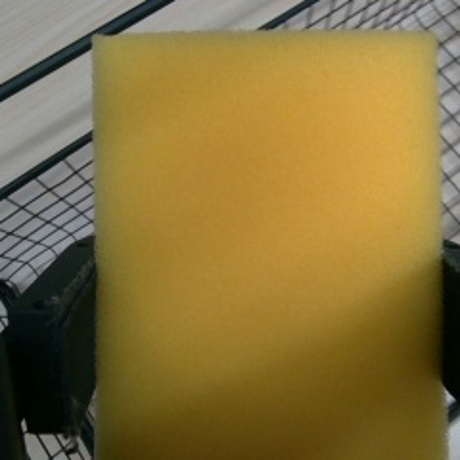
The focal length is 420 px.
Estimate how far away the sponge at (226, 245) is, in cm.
7.7
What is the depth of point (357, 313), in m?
0.074
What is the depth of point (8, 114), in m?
0.240
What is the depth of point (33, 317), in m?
0.063
